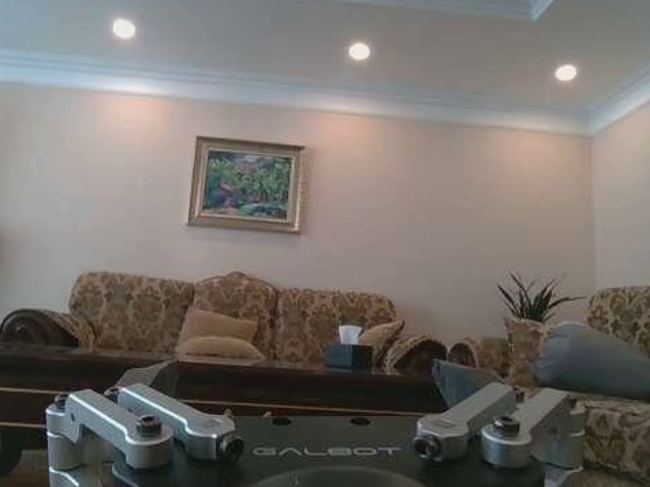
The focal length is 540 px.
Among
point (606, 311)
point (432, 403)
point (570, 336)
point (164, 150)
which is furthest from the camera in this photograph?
point (164, 150)

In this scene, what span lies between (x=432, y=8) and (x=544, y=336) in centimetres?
189.0

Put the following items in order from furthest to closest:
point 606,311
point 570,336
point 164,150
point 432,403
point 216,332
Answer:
point 164,150 → point 216,332 → point 606,311 → point 570,336 → point 432,403

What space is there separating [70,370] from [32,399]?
130mm

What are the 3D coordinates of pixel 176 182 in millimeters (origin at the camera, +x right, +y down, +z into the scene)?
(-1038, -430, 3674)

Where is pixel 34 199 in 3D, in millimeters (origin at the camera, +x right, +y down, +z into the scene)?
(-1982, -299, 3493)

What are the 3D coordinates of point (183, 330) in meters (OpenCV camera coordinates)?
(-0.836, 0.518, 3.099)

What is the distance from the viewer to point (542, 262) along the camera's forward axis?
3.969 meters

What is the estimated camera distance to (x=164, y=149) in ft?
12.166

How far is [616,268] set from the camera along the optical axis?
3.800 meters

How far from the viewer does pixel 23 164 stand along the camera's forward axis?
3529 mm

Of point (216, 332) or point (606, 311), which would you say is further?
point (216, 332)

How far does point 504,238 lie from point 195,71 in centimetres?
253.5

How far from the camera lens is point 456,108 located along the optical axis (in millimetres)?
4105

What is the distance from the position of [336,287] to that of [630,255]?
195.7 cm

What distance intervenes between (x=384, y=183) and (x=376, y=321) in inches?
42.46

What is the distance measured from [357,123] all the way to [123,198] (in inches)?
69.31

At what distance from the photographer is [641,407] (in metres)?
1.636

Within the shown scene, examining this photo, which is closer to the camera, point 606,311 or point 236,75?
point 606,311

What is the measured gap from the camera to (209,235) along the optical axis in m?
3.637

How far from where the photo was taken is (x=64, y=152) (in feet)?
11.781

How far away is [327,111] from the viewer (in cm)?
395.6

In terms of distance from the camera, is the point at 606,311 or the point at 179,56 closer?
the point at 606,311
